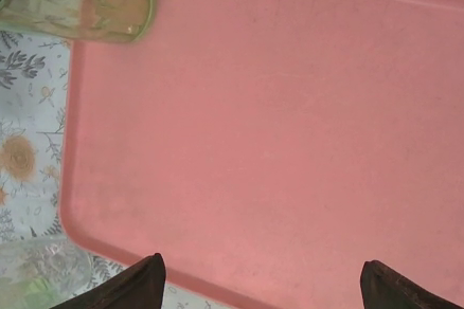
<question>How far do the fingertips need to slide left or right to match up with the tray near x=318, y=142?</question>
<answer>right 4.0 centimetres</answer>
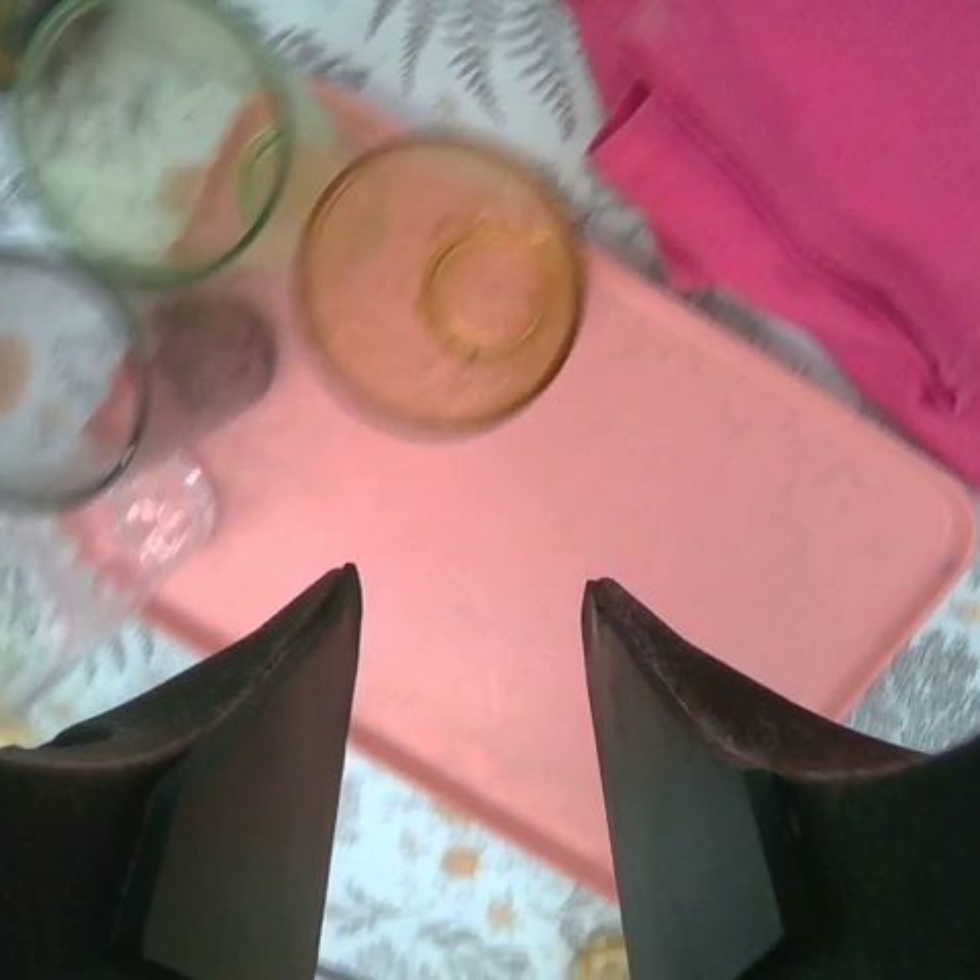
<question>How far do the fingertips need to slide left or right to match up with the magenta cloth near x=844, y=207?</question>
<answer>right 14.2 centimetres</answer>
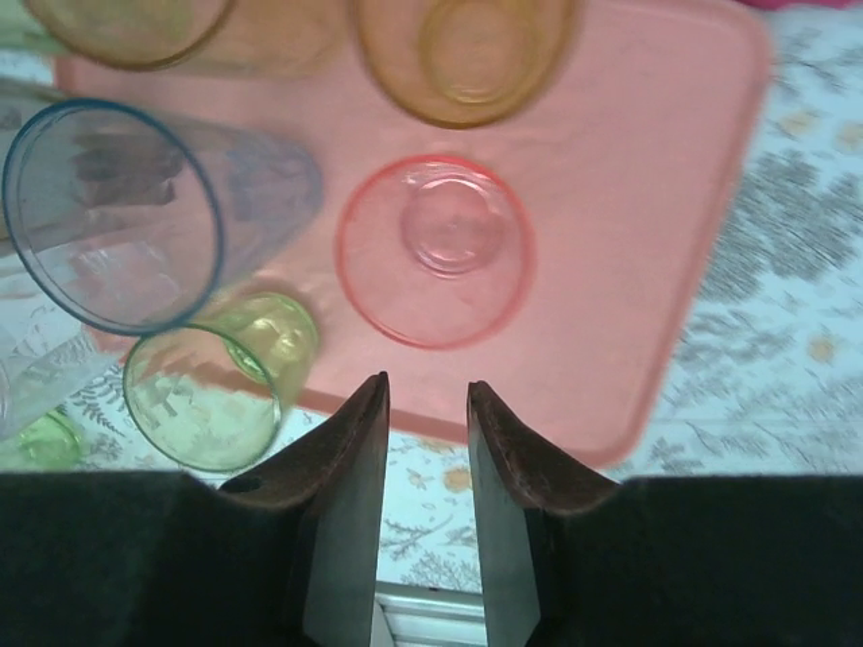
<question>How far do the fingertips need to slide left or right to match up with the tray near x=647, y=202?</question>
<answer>right 11.8 centimetres</answer>
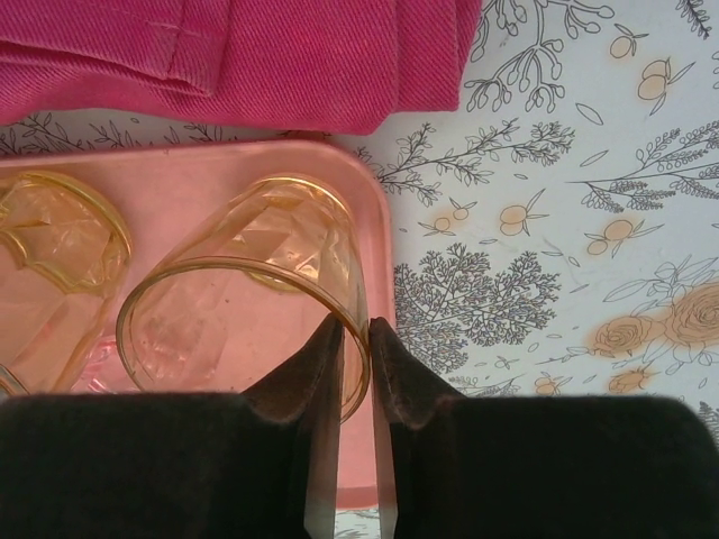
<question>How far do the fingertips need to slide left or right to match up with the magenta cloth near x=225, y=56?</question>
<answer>left 4.1 centimetres</answer>
